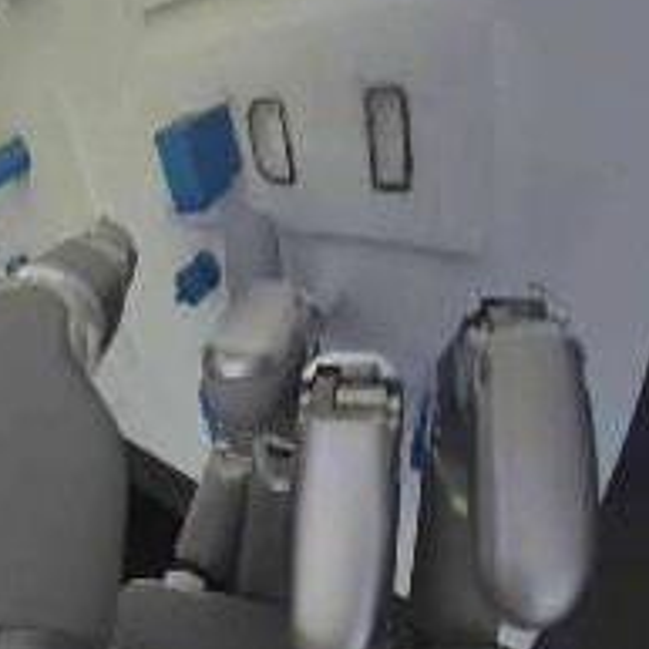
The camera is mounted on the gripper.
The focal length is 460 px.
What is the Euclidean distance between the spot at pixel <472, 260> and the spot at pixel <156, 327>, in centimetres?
Approx. 15.6 cm.
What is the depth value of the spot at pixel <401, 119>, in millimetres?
Approx. 119 mm.
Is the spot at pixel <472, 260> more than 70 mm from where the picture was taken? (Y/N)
Y.
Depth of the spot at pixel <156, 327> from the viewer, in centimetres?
Approx. 22.2 cm.
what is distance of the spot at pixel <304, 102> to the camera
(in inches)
Approx. 5.0 in.
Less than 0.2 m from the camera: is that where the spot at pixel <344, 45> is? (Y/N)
Y.
